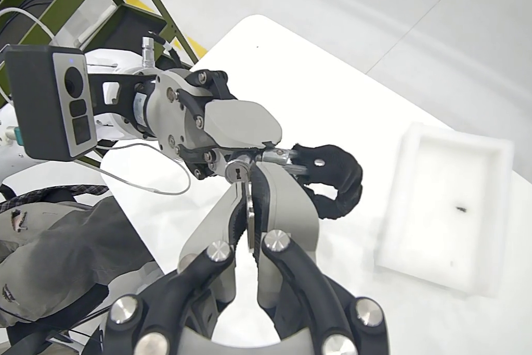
### Tell me if the white foam tray at (x=446, y=209) is wider than 10 cm.
yes

### ok so the keyhole at (x=235, y=170) and the green metal rack at (x=62, y=20), which one is further away from the camera in this shot
Answer in a sentence.
I'd go with the green metal rack.

### From where this photo was taken, how far away is the key at (x=248, y=214)? A rough figure will do. Tell me briefly.
About 11 cm from the camera.

